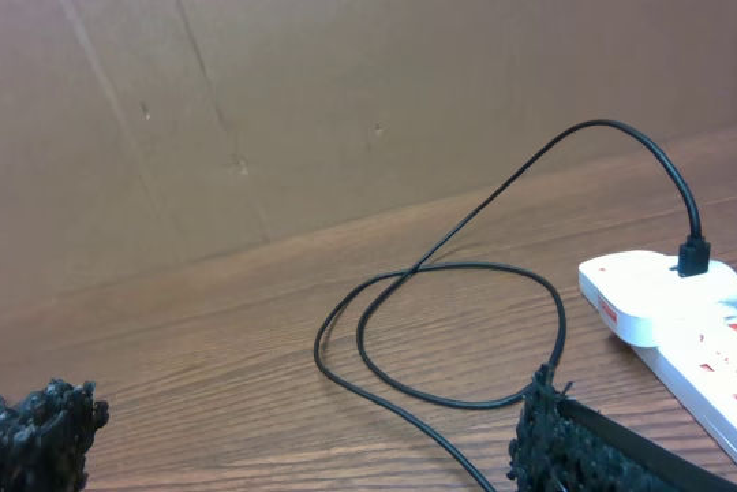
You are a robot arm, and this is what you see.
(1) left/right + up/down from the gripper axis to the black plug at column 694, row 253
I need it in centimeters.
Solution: 22.5 cm to the right, 4.1 cm down
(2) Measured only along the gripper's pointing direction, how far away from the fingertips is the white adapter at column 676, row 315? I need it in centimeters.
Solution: 14.9 cm
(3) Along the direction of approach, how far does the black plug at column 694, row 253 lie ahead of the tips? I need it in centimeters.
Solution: 16.3 cm
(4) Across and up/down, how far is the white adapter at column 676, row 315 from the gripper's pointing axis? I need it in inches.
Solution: 8.5 in to the right, 2.9 in down
